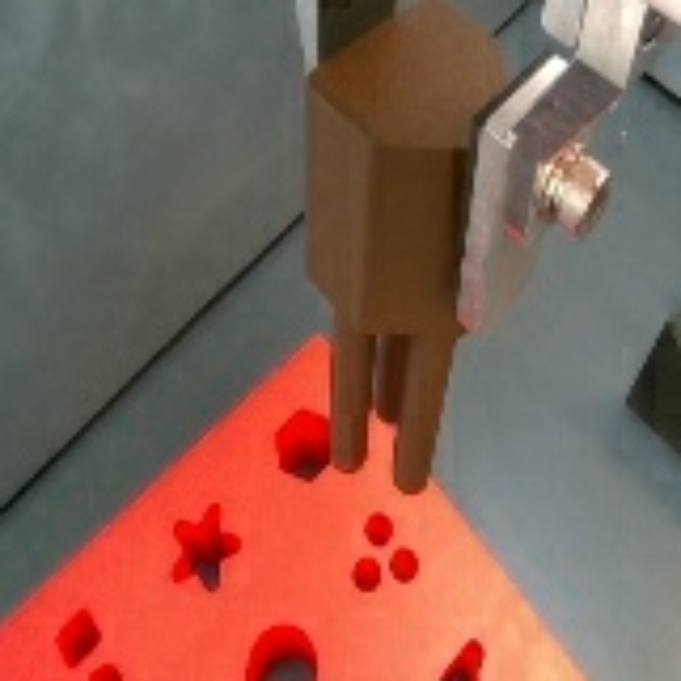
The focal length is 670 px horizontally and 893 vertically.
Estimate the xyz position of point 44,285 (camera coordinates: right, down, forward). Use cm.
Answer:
(-18.4, -2.6, 42.0)

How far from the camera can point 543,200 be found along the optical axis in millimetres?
110

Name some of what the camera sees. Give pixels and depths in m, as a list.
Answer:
- red board (285,636): 0.349 m

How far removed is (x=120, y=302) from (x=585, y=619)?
1.083ft

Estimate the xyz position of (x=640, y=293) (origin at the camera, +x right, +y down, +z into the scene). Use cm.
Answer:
(22.5, -2.6, 48.6)

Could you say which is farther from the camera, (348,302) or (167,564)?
(167,564)

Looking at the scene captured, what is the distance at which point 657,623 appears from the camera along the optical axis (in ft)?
1.257

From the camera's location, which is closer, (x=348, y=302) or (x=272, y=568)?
(x=348, y=302)

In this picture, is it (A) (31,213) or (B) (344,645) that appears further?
(A) (31,213)

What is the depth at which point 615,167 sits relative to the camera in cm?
54.1

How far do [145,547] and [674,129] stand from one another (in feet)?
1.624

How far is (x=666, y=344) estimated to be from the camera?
0.396 m

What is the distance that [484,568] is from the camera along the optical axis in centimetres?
35.0

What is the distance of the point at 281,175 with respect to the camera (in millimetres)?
501

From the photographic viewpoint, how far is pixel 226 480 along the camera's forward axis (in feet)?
1.225

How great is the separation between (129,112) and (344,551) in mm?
256

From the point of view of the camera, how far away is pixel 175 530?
36.5cm

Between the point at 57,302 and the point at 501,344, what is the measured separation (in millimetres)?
296
